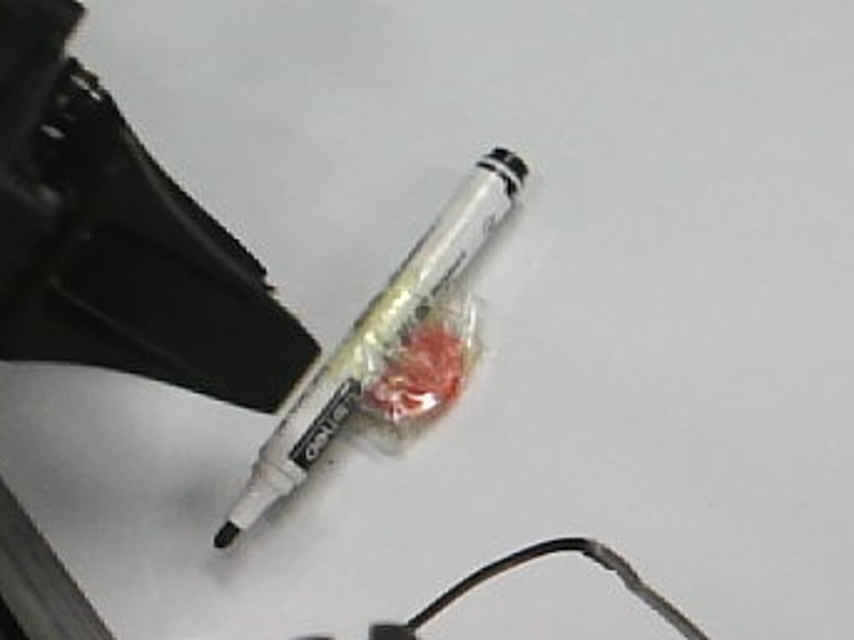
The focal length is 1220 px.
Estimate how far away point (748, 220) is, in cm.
33.5
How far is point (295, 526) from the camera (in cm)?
35.0
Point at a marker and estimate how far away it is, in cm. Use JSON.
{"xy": [479, 207], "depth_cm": 34.7}
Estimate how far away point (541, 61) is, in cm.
38.6
